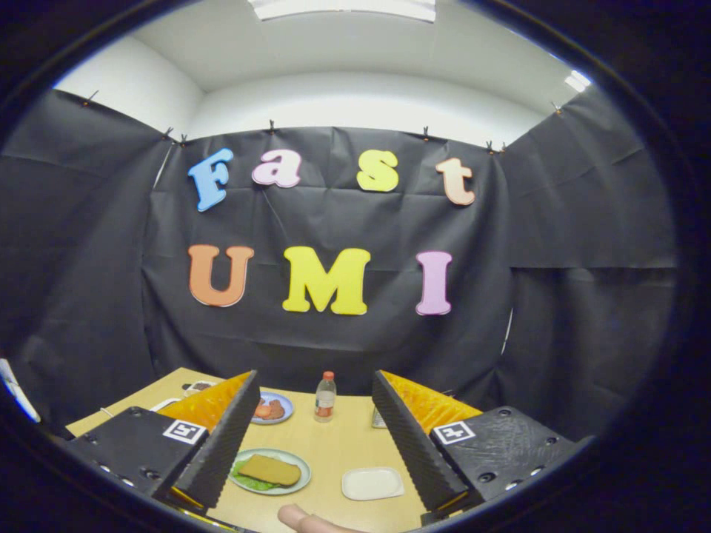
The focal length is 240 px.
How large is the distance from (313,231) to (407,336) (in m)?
0.65

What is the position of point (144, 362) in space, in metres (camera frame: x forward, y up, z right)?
(0.691, -0.526, -0.971)

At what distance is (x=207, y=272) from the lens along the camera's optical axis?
2.975ft

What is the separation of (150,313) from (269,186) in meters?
0.91

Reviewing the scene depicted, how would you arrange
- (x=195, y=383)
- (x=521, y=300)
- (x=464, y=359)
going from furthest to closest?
(x=464, y=359), (x=521, y=300), (x=195, y=383)

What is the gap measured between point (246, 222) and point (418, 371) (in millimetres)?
1104

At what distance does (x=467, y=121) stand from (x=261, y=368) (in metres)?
1.93

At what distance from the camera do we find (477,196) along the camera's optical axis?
1016 mm

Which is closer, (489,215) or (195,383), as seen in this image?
(195,383)

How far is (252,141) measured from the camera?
3.251 feet

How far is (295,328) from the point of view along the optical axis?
3.106 ft

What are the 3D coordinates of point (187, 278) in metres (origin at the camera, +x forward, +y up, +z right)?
(0.886, -0.061, -0.754)

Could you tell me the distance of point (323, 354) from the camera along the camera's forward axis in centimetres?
93.8

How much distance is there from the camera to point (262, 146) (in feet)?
3.27

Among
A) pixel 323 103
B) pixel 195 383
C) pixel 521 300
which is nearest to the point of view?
pixel 195 383

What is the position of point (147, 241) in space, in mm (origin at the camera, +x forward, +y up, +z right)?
(804, 147, -979)

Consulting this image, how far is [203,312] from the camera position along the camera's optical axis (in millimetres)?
879

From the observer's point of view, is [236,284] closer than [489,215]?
Yes

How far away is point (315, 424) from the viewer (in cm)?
59.1

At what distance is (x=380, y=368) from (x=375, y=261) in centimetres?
53.4

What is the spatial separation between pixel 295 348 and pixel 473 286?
851 mm

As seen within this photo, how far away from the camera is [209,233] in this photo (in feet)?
3.06

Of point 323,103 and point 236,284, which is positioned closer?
point 236,284
